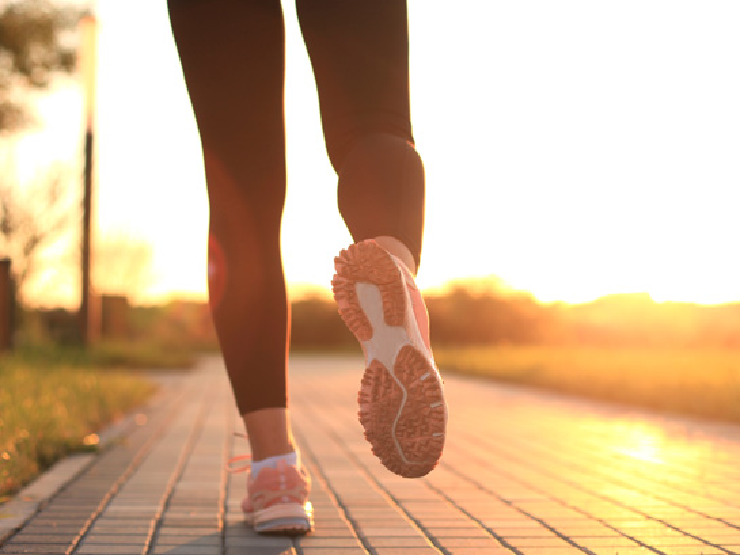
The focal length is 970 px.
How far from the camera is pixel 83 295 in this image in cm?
1358

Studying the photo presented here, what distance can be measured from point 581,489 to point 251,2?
1991 millimetres

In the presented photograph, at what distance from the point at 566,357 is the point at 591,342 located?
34.0 ft

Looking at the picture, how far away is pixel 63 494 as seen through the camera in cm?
297

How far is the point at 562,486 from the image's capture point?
130 inches

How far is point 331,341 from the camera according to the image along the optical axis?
28.7 meters

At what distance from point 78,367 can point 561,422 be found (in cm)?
463

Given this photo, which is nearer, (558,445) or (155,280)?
(558,445)

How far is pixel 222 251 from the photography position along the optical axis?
2.30 m

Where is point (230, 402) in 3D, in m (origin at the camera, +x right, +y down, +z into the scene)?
(-1.09, 0.98, 7.60)

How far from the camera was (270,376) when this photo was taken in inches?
90.4

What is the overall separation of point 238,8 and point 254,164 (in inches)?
13.9

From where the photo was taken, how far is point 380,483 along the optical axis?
334cm

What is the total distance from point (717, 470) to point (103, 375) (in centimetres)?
551

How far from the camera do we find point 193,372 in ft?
45.0

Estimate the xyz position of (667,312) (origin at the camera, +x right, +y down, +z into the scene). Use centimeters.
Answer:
(725, 86, 2335)

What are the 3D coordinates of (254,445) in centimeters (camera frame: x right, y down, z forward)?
(-28, 41, 235)

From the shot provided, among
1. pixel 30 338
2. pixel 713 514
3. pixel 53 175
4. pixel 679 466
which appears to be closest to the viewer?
pixel 713 514

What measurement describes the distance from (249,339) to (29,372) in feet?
14.9

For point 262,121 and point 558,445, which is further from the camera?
point 558,445

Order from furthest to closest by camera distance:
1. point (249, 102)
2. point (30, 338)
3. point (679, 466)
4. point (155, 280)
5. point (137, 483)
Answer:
point (155, 280), point (30, 338), point (679, 466), point (137, 483), point (249, 102)

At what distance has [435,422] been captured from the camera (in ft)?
5.12

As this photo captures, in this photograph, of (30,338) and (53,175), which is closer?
(30,338)
